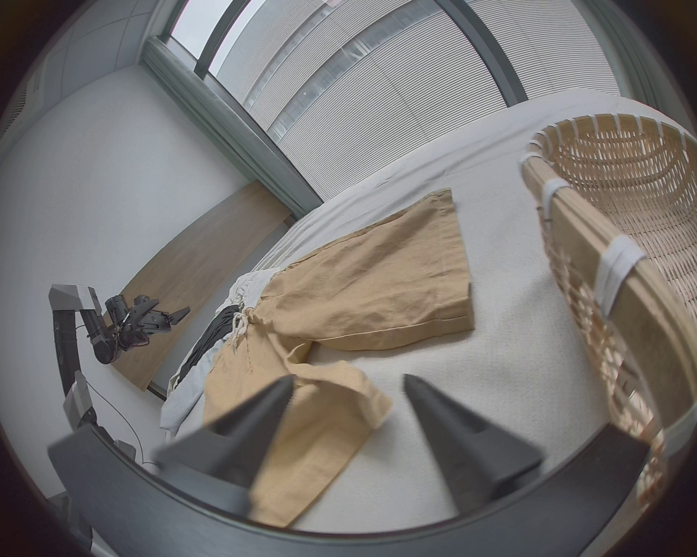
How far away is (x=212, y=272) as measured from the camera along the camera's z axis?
3.041 ft

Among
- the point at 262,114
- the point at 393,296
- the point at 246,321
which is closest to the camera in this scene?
the point at 393,296

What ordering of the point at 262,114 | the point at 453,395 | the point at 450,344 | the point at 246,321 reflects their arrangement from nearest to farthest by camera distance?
the point at 453,395 → the point at 450,344 → the point at 246,321 → the point at 262,114

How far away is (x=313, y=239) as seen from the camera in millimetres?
588

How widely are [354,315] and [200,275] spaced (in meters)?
1.095

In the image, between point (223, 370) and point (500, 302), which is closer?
point (500, 302)

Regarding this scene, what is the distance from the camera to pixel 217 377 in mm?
316

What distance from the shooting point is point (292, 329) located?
19.8cm

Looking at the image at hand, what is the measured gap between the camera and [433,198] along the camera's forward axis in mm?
240

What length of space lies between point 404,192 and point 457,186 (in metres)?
0.139

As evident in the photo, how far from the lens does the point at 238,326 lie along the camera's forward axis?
376mm

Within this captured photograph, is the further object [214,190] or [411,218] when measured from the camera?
[214,190]

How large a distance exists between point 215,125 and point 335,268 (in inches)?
62.99

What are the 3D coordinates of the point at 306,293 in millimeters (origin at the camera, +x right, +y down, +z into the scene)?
(-61, 21, 265)

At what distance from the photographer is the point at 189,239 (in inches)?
34.23

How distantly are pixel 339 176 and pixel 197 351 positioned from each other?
1223 millimetres

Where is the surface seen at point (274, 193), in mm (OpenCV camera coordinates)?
(-565, -647, 1298)

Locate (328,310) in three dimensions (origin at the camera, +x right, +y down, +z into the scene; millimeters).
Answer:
(-20, 31, 188)

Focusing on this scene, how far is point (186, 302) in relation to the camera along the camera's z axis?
797 millimetres

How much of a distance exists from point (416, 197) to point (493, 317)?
27.0 cm

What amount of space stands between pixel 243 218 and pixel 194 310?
661mm

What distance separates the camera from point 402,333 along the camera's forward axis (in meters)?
0.129

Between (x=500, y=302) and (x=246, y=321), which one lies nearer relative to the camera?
(x=500, y=302)
